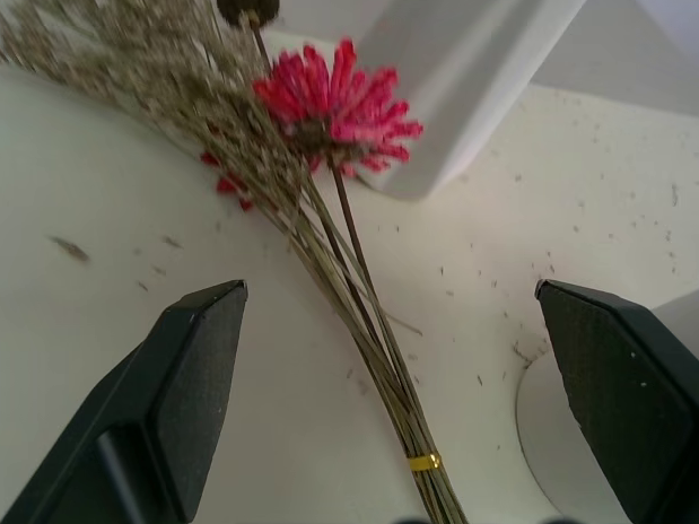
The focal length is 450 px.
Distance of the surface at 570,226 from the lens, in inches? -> 11.4 inches.
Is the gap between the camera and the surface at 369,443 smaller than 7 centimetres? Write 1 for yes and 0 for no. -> 0
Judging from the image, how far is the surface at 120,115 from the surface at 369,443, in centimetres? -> 16.0 centimetres.
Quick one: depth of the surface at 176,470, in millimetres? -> 66 millimetres.
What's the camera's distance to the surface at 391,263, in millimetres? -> 205 millimetres.
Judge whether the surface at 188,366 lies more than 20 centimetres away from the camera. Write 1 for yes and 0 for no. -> 0
